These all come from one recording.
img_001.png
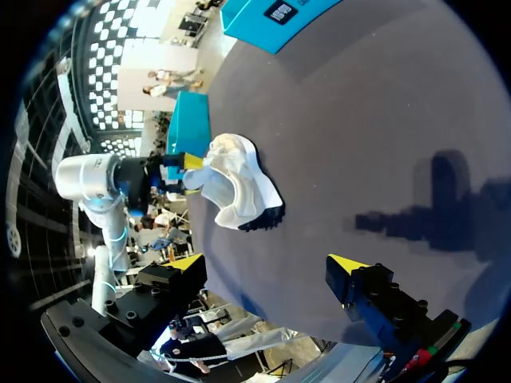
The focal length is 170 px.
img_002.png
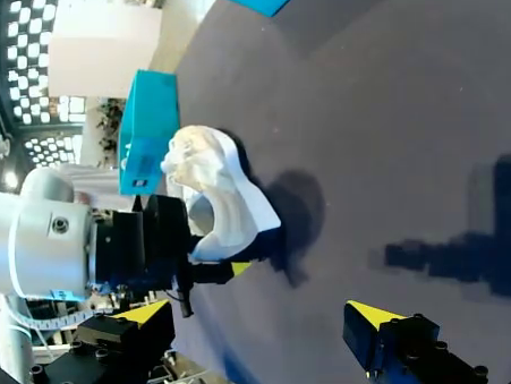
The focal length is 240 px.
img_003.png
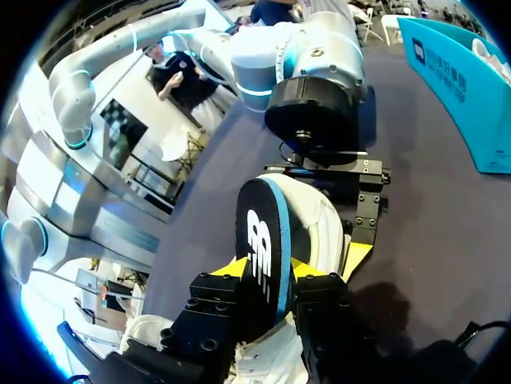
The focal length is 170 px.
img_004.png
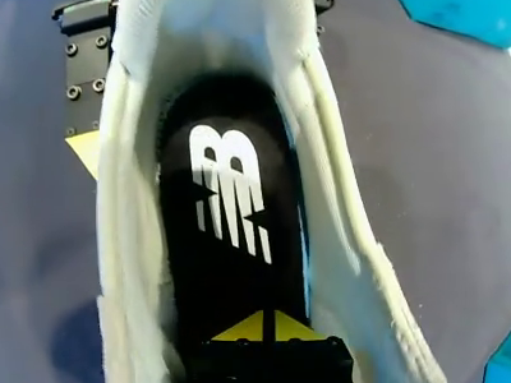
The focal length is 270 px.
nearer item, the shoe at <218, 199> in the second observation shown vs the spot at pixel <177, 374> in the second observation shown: the shoe at <218, 199> in the second observation shown
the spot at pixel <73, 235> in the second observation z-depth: 0.17 metres
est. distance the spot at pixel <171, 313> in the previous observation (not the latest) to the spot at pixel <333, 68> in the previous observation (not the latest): 0.47 metres
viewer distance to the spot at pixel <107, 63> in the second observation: 4.35 metres
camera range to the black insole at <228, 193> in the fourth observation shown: 0.11 metres
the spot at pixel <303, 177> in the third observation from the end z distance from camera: 0.29 metres
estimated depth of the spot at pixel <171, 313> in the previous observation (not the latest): 0.26 metres
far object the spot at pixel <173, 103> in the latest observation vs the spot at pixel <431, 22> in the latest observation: the spot at pixel <431, 22> in the latest observation
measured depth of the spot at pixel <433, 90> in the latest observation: 0.19 metres
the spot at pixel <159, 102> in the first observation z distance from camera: 4.42 metres
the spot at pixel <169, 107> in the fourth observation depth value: 0.11 metres
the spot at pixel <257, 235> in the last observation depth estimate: 0.11 metres
